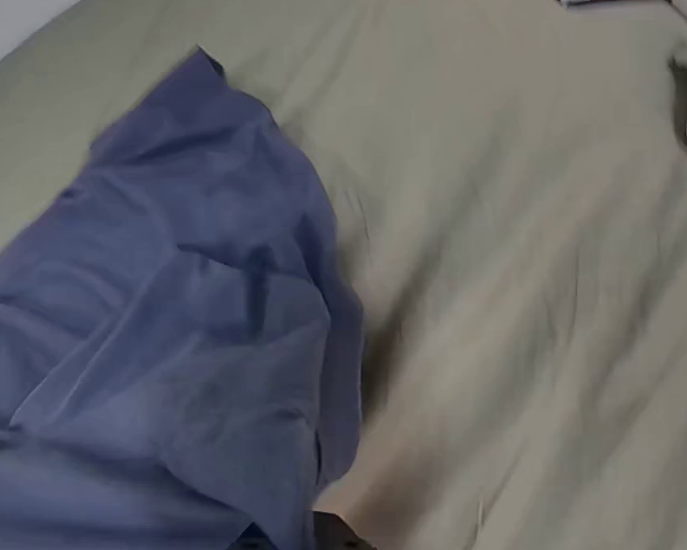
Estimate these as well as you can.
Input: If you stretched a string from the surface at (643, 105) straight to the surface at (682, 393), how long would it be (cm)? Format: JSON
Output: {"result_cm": 19.2}
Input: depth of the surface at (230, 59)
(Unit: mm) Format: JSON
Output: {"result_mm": 408}
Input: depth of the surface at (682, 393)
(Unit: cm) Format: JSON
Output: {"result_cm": 17.4}
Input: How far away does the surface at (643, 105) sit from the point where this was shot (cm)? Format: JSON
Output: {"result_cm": 25.9}
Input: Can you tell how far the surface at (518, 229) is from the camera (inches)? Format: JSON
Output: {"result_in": 9.4}
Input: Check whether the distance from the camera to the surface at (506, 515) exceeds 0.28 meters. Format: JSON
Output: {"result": false}
